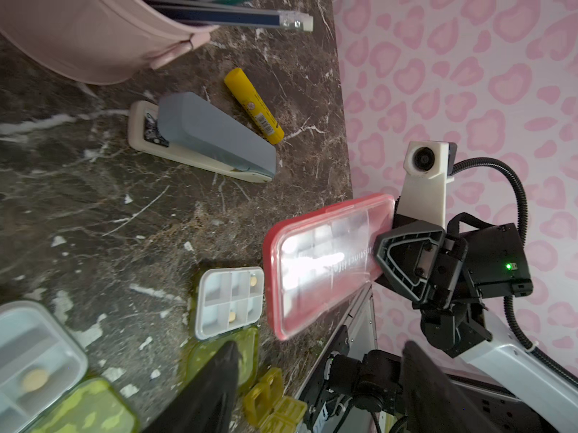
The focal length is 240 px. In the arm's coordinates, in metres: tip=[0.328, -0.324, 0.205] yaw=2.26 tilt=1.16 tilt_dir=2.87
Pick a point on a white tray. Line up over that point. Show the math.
White tray: at (227, 293)
Spot straight below the gripper: (98, 297)
Offset right in the picture: about 0.107 m
Offset up in the picture: about -0.016 m
Picture right, in the arm's axes = (cos(yaw), sin(yaw)) = (cos(2.26), sin(2.26)) = (-0.636, 0.772)
Picture up, in the arm's axes = (-sin(yaw), cos(yaw)) = (-0.772, -0.636)
Move = offset right * picture right + offset up * picture up = 0.107 * (-0.636, 0.772) + (-0.016) * (-0.772, -0.636) = (-0.056, 0.093) m
New position = tip + move = (0.328, -0.324) + (-0.056, 0.093) = (0.272, -0.231) m
Length of the move = sqrt((-0.056)^2 + 0.093^2) = 0.109 m
Lined up before the move (within 0.02 m)? 0.109 >= 0.02, so no
